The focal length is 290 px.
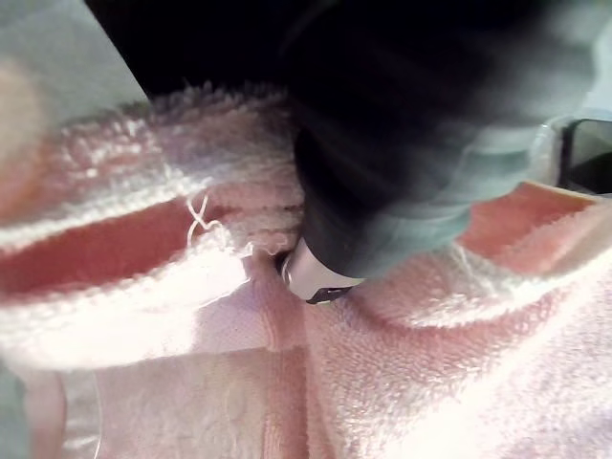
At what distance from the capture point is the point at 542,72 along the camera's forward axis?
0.145 ft

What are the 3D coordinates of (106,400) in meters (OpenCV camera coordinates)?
(-0.092, 0.072, 0.127)

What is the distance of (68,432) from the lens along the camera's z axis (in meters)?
0.127

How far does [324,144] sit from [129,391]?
0.135 meters

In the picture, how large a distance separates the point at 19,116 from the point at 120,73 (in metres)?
0.048

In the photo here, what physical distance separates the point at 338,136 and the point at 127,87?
0.436ft

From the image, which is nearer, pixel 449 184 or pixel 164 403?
pixel 449 184

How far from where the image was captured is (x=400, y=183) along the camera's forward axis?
0.059 metres

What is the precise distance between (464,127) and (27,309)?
0.173m

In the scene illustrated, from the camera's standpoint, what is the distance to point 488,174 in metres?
0.058

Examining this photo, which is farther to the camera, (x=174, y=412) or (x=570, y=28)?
(x=174, y=412)

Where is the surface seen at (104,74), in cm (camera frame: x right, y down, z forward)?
(-10.2, -8.0, 14.0)

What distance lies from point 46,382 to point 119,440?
4.1 centimetres

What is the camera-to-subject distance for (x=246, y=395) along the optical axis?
0.400 feet

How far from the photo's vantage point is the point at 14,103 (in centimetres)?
12.7

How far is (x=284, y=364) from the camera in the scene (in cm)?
11.5

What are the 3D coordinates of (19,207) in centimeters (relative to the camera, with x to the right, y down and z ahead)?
(-13.3, -1.4, 12.8)

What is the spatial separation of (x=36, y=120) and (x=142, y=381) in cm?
12.7

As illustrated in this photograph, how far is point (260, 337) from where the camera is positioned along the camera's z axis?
0.389 ft

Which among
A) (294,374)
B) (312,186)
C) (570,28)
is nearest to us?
(570,28)

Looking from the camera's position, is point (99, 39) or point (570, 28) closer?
point (570, 28)

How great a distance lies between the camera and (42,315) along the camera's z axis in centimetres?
12.2

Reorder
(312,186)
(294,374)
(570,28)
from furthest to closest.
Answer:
(294,374), (312,186), (570,28)
